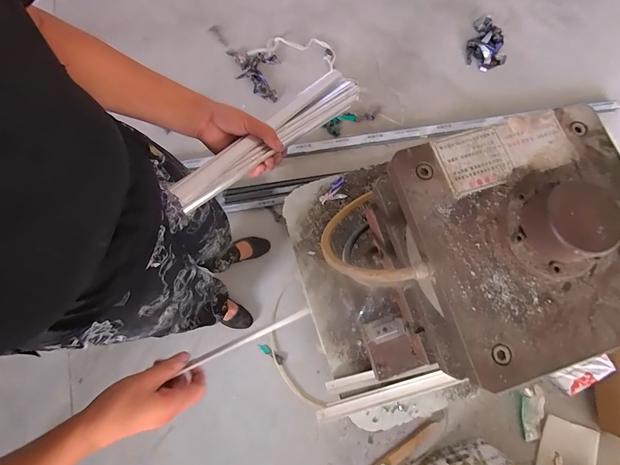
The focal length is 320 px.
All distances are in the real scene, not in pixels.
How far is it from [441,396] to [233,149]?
496mm

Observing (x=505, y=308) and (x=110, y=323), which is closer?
(x=505, y=308)

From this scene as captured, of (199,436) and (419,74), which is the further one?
(419,74)

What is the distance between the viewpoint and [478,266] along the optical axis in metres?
0.284

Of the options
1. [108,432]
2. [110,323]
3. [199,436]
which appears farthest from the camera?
[199,436]

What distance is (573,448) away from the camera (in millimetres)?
1309

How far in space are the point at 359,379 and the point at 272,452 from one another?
101.1 centimetres

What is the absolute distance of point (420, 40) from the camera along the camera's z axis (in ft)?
5.700

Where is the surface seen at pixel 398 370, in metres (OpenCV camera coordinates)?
(0.129, 0.200, 0.468)

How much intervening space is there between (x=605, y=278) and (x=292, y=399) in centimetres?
123.8

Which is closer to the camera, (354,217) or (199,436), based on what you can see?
(354,217)

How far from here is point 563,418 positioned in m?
1.315

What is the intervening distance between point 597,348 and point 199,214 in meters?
0.654

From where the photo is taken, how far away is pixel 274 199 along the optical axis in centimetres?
142.1

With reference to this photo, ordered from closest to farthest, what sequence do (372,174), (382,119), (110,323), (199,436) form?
(110,323)
(372,174)
(199,436)
(382,119)

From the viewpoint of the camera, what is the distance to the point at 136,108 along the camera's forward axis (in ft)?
1.384

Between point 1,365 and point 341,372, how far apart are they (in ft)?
4.834

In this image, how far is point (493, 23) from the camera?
1740mm

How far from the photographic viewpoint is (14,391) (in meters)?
1.228

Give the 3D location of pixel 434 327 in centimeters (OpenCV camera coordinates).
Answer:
(12.5, 9.6, 32.4)

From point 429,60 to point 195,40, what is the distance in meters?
1.245

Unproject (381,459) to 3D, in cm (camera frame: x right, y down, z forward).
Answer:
(28.1, 89.1, 126.9)

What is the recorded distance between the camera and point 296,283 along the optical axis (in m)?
1.406
